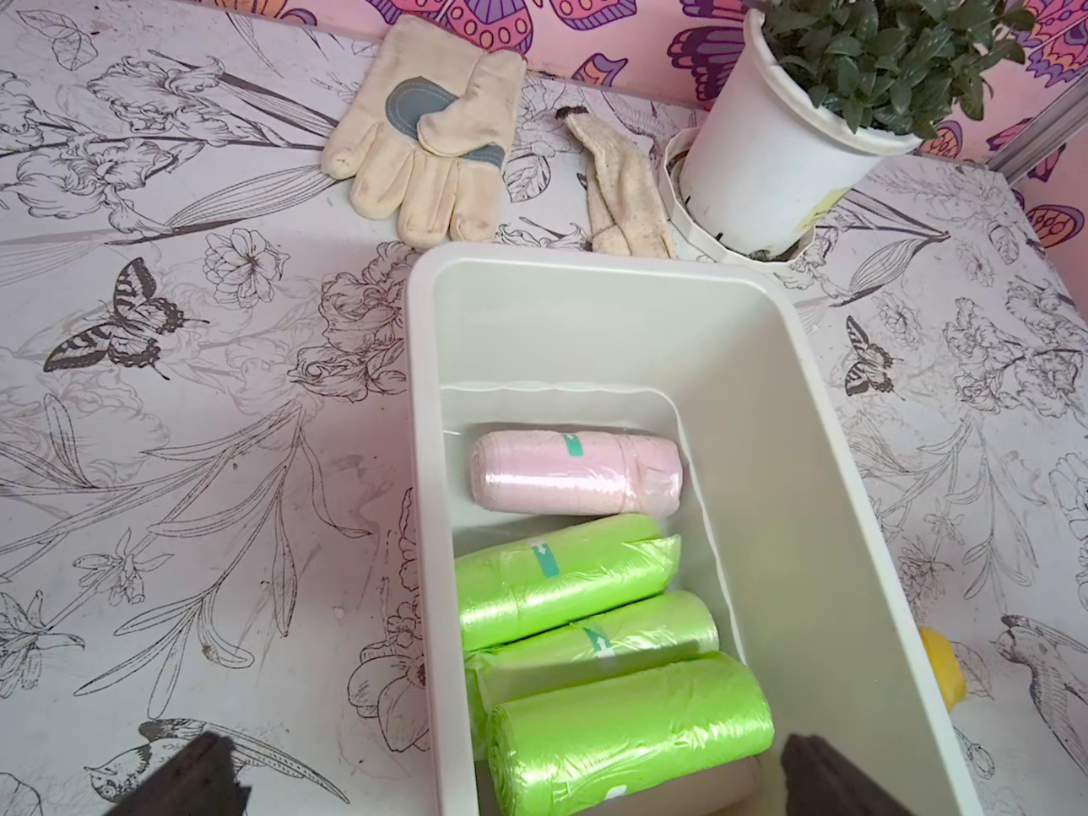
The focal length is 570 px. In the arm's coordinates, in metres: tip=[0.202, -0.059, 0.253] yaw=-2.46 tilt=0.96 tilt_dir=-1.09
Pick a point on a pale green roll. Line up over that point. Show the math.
Pale green roll: pixel (587, 743)
Going straight down, the gripper lands at: (431, 761)
Offset right in the image ~ 0.078 m
Offset up in the image ~ 0.005 m
Image right, in the arm's axes = (cos(yaw), sin(yaw)) = (cos(-2.46), sin(-2.46)) = (-0.777, -0.630)
Image up, in the arm's axes = (-sin(yaw), cos(yaw)) = (0.630, -0.777)
Move = offset right * image right + offset up * image up = 0.078 * (-0.777, -0.630) + 0.005 * (0.630, -0.777) = (-0.057, -0.053) m
Goal = tip + move = (0.202, -0.059) + (-0.057, -0.053) = (0.145, -0.112) m
Distance to move = sqrt((-0.057)**2 + (-0.053)**2) = 0.078 m
Lined up before moving (within 0.02 m)? 0.078 >= 0.02, so no
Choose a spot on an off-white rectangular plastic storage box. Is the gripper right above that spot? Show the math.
Off-white rectangular plastic storage box: pixel (549, 336)
Going straight down, the gripper lands at: (431, 761)
Offset right in the image ~ 0.058 m
Offset up in the image ~ 0.192 m
Image right, in the arm's axes = (cos(yaw), sin(yaw)) = (cos(-2.46), sin(-2.46)) = (-0.777, -0.630)
Image up, in the arm's axes = (-sin(yaw), cos(yaw)) = (0.630, -0.777)
Move = offset right * image right + offset up * image up = 0.058 * (-0.777, -0.630) + 0.192 * (0.630, -0.777) = (0.076, -0.186) m
Goal = tip + move = (0.202, -0.059) + (0.076, -0.186) = (0.278, -0.245) m
Distance to move = sqrt(0.076**2 + (-0.186)**2) = 0.201 m
Lined up (within 0.02 m)? 0.201 >= 0.02, so no
